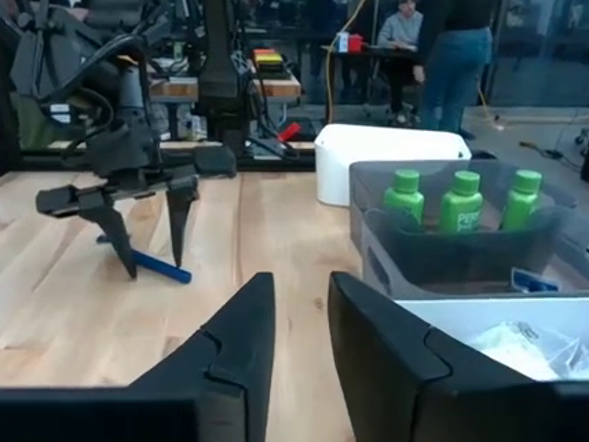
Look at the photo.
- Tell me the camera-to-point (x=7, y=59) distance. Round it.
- 65 cm
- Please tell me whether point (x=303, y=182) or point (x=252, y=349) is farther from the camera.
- point (x=303, y=182)
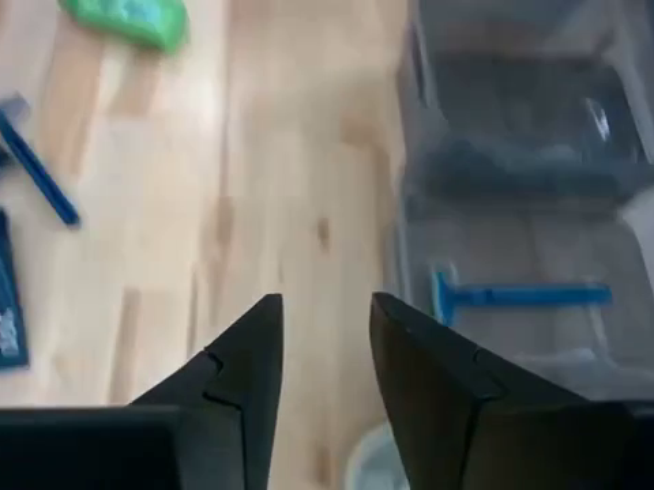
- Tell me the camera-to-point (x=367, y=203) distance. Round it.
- 31 cm
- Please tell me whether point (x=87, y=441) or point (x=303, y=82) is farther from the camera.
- point (x=303, y=82)
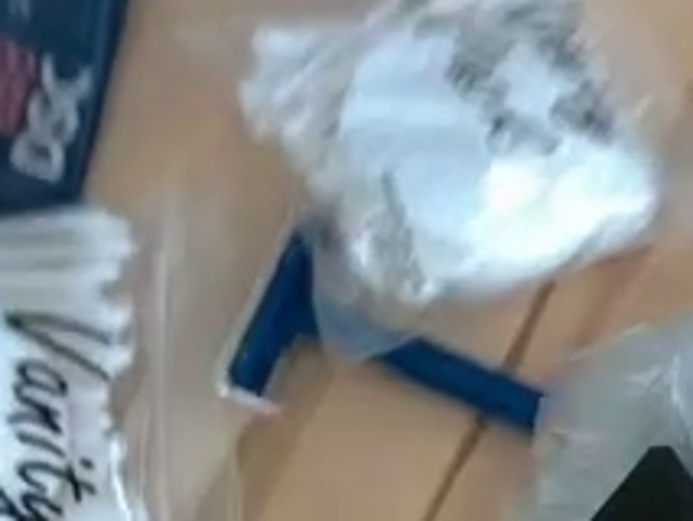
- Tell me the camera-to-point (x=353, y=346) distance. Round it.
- 22 cm
